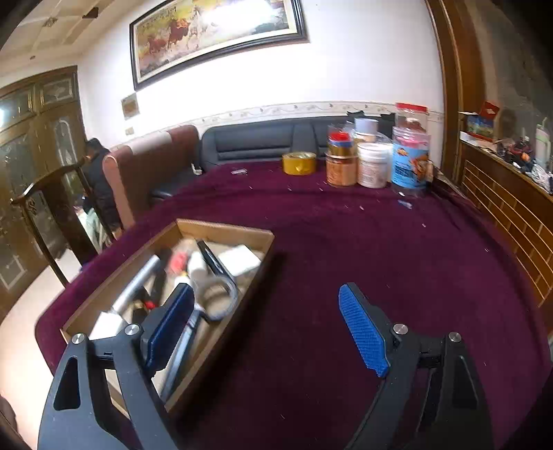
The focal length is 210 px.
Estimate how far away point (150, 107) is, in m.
1.776
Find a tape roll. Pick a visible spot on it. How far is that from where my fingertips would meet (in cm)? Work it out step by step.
Where the fingertips would meet: at (267, 286), depth ≈ 12.9 cm
Tape roll: at (298, 163), depth ≈ 61.2 cm
Ahead = object depth − fingertip depth = 61.2 − 12.9 = 48.3 cm
Right of the fingertips ≈ 9.7 cm
Down from the fingertips ≈ -22.8 cm
Total distance = √(ahead² + right² + down²) = √(48.3² + 9.7² + (-22.8)²) = 54.3 cm
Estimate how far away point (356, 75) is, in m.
1.242
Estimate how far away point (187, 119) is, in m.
1.772
